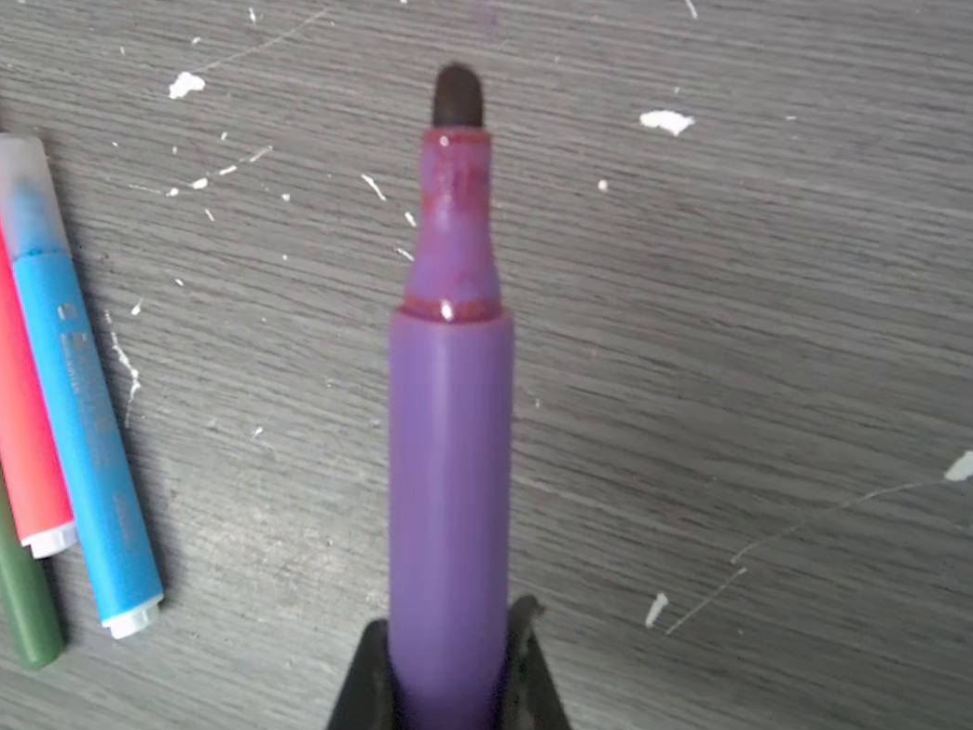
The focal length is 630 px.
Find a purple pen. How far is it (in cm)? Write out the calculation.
Pixel: (449, 327)
Endpoints: (390, 455), (510, 455)
Apparent size = 510 - 390 = 120 px
Physical size ~ 1.3 cm
Distance = focal length * physical size / apparent size = 630 * 1.3 / 120 = 6.8 cm
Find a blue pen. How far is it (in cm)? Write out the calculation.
Pixel: (70, 370)
Endpoints: (5, 133), (138, 630)
Apparent size = sqrt((138 - 5)**2 + (630 - 133)**2) = 514 px
Physical size ~ 13.4 cm
Distance = focal length * physical size / apparent size = 630 * 13.4 / 514 = 16.4 cm
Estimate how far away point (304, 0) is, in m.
0.181
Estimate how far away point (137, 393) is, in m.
0.180
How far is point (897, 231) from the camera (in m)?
0.153
